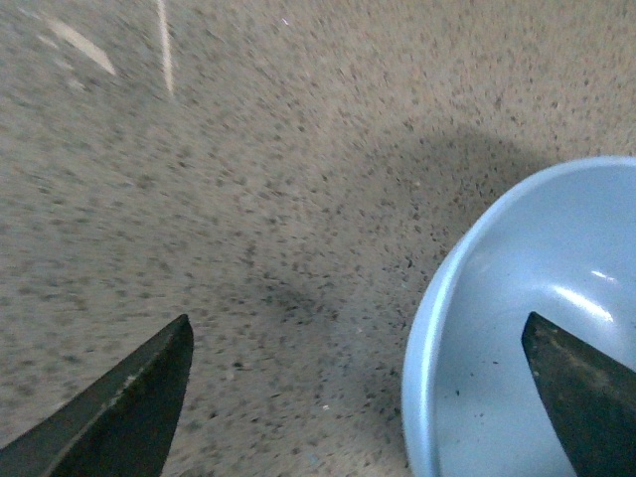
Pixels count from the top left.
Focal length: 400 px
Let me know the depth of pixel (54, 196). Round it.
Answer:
13 cm
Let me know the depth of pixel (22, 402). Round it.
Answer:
11 cm
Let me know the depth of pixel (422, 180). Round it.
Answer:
16 cm
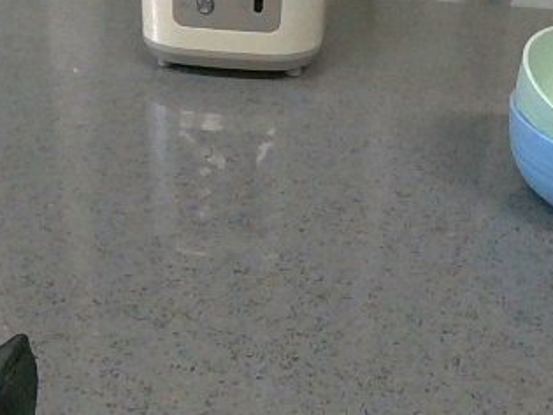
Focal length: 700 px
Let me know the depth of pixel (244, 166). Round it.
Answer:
45 cm
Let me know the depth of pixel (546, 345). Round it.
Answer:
32 cm
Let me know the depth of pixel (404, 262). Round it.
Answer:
37 cm
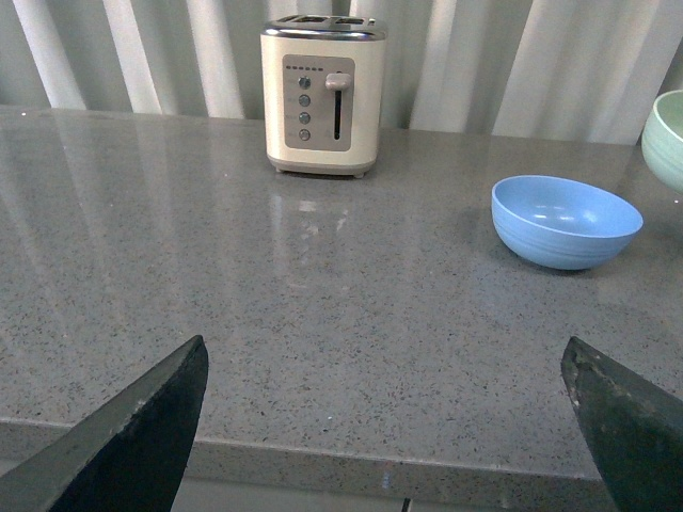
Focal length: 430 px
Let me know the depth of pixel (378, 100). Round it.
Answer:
52 cm
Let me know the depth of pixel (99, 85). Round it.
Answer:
83 cm
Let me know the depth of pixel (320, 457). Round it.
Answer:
24 cm
